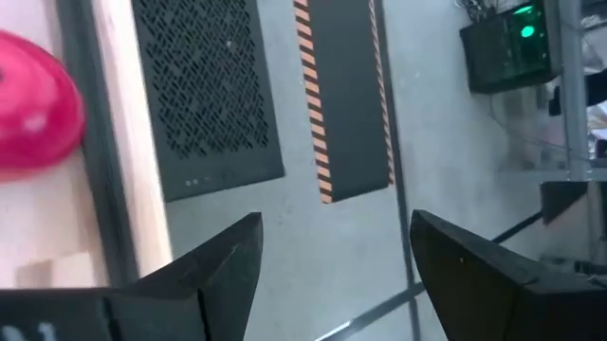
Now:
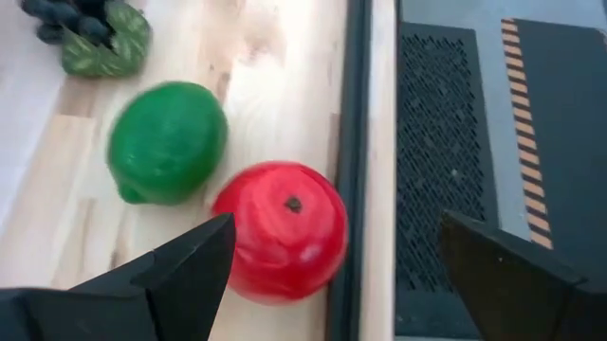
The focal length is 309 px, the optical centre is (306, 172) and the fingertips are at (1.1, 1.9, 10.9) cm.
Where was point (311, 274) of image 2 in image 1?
[45, 142]
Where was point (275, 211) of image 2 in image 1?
out of view
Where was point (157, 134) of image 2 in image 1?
out of view
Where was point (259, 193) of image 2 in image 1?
out of view
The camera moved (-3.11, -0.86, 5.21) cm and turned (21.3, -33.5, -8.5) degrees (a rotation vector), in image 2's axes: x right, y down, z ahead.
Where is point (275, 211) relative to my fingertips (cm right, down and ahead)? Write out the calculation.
Match in image 1: out of view, so can't triangulate
Estimated depth ~ 15.2 cm
Right of the camera = (x - centre x) * depth / focal length = (275 - 306) * 15.2 / 309 = -1.5 cm
Down from the camera = (y - centre y) * depth / focal length = (211 - 172) * 15.2 / 309 = 1.9 cm
Offset = (right, down, depth) - fingertips = (-1.5, 1.9, 15.2) - (1.1, 1.9, 10.9) = (-2.6, 0.0, 4.3) cm
Between the fingers? no
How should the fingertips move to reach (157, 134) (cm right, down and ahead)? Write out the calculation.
Match in image 1: out of view, so can't triangulate
Estimated depth ~ 18.0 cm
Right of the camera = (x - centre x) * depth / focal length = (157 - 306) * 18.0 / 309 = -8.7 cm
Down from the camera = (y - centre y) * depth / focal length = (134 - 172) * 18.0 / 309 = -2.2 cm
Offset = (right, down, depth) - fingertips = (-8.7, -2.2, 18.0) - (1.1, 1.9, 10.9) = (-9.8, -4.1, 7.1) cm
Between the fingers? no
